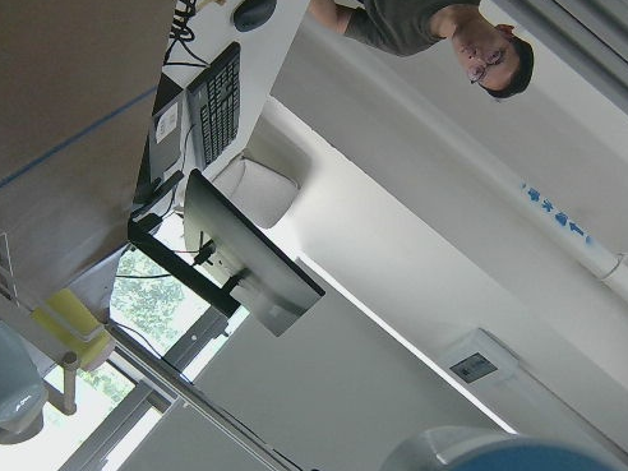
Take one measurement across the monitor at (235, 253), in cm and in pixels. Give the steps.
Physical span: about 31.4 cm
Endpoints: (184, 204), (300, 315)
Span in pixels = sqrt((300 - 184)^2 + (315 - 204)^2) = 161 px
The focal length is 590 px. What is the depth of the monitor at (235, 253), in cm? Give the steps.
Distance from the camera = focal length * physical span / span in pixels = 590 * 31.4 / 161 = 115.1 cm
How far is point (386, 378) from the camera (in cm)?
286.1
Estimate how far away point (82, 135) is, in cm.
69.0
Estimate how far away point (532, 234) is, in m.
2.544
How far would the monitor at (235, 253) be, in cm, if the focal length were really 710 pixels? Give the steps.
Distance from the camera = focal length * physical span / span in pixels = 710 * 31.4 / 161 = 138.5 cm
